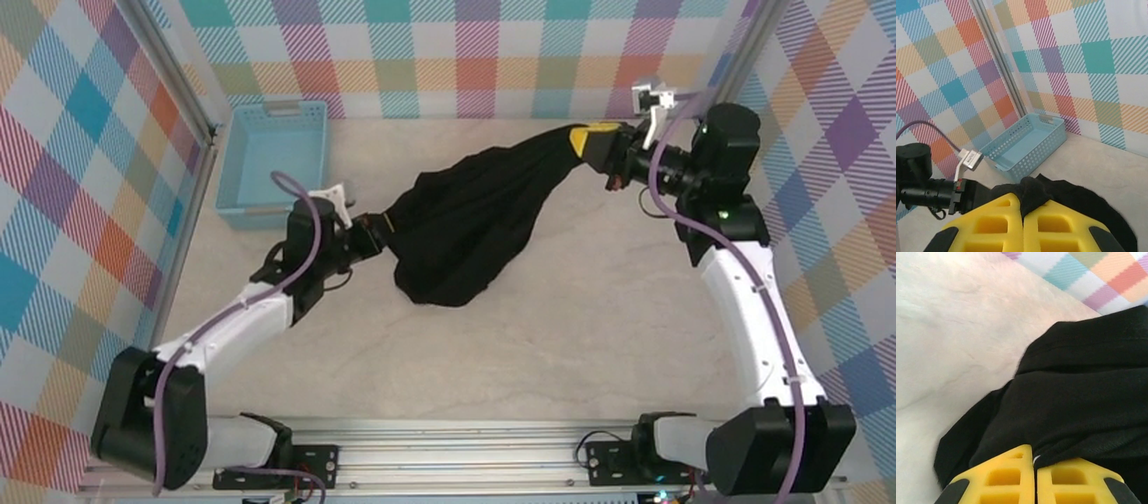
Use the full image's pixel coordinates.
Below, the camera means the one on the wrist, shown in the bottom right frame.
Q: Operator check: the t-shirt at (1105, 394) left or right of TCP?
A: right
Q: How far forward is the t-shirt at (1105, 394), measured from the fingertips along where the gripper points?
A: about 0.7 centimetres
